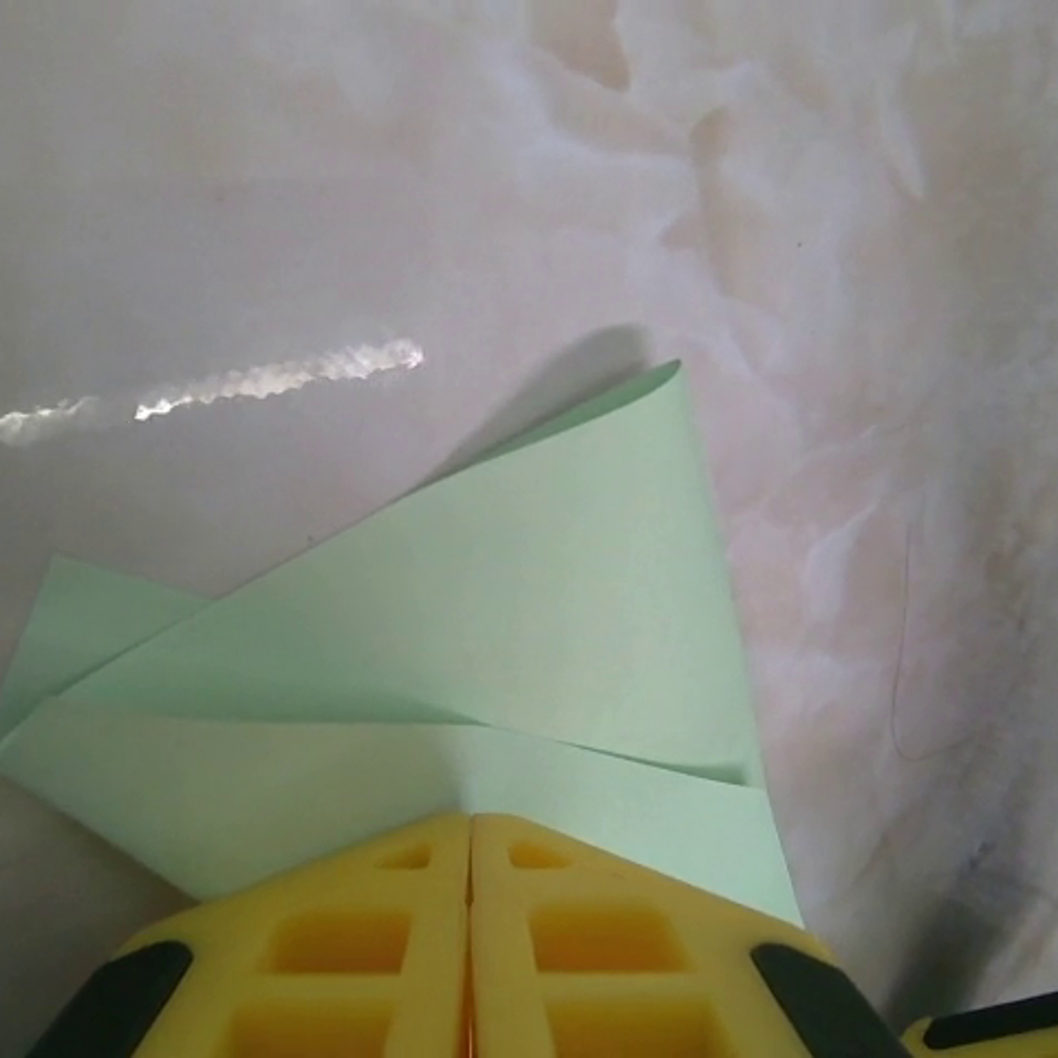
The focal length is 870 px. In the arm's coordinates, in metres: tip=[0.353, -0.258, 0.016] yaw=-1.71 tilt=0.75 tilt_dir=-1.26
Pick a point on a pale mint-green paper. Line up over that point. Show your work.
Pale mint-green paper: at (514, 644)
Spot straight below the gripper: (464, 848)
Gap right in the picture ≈ 0.005 m
Gap up in the picture ≈ 0.023 m
Picture right, in the arm's axes = (cos(yaw), sin(yaw)) = (cos(-1.71), sin(-1.71)) = (-0.139, -0.990)
Picture up, in the arm's axes = (-sin(yaw), cos(yaw)) = (0.990, -0.139)
Move = gap right × picture right + gap up × picture up = 0.005 × (-0.139, -0.990) + 0.023 × (0.990, -0.139) = (0.022, -0.008) m
New position = tip + move = (0.353, -0.258) + (0.022, -0.008) = (0.375, -0.266) m
Distance to move = √(0.022² + (-0.008)²) = 0.023 m
Lined up before the move (within 0.02 m)? 0.023 ≥ 0.02, so no
